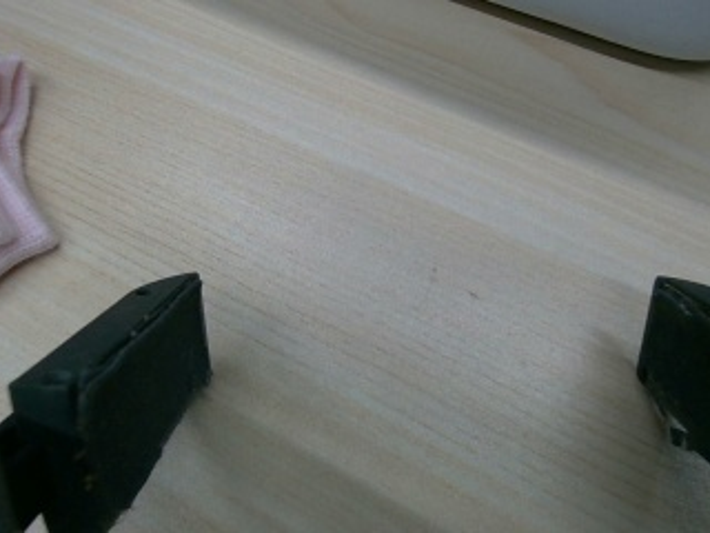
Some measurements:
Q: Please identify which of the spot at (693, 127) and the spot at (112, 49) is nearest the camera.
A: The spot at (693, 127).
Q: What depth would a depth sensor at the camera report for the spot at (238, 298)? (Unit: inches)
A: ~4 inches.
Q: I'd like to know the distance between the spot at (424, 205) and the spot at (112, 49). (Unit: inches)
A: ~4 inches.
Q: Quick one: depth of the spot at (313, 172)? (Unit: inches)
A: ~5 inches.
Q: Tell me the distance from the viewpoint to the spot at (424, 205). (Unit: inches)
A: ~5 inches.
Q: How much distance separates the camera from the spot at (5, 121)? (Unit: inches)
A: ~5 inches.
Q: How far is the spot at (238, 298) away from the spot at (21, 58)? (Unit: inches)
A: ~4 inches.
